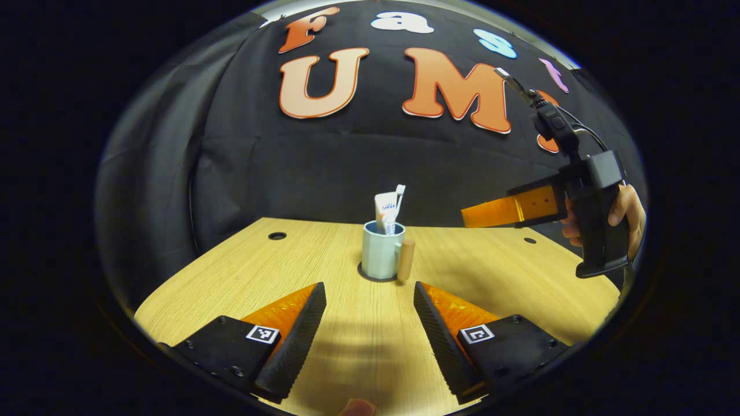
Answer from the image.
**Which one is farther, camera-wise: pixel (x=380, y=334) or pixel (x=352, y=300)?**
Of pixel (x=380, y=334) and pixel (x=352, y=300), the one with the larger depth is pixel (x=352, y=300).

**Distance of pixel (x=445, y=214) from the lens?**
Pixel (x=445, y=214) lies at roughly 56.6 cm from the camera.

**How far away does pixel (x=248, y=156) sit from the point where this was shot?**
The z-distance from the camera to pixel (x=248, y=156) is 49.1 cm.

**depth from camera for pixel (x=485, y=126)**
The distance from the camera to pixel (x=485, y=126) is 42.3 cm.

**Tell me the distance from the viewpoint to pixel (x=236, y=193).**
From the lens, pixel (x=236, y=193) is about 53.9 cm away.

**How far away does pixel (x=300, y=182) sit from the point where this was shot?**
The estimated depth of pixel (x=300, y=182) from the camera is 53.1 cm.

**Let me check the distance from pixel (x=445, y=214) to pixel (x=352, y=300).**
A string stretched from pixel (x=445, y=214) to pixel (x=352, y=300) would measure 42.6 cm.

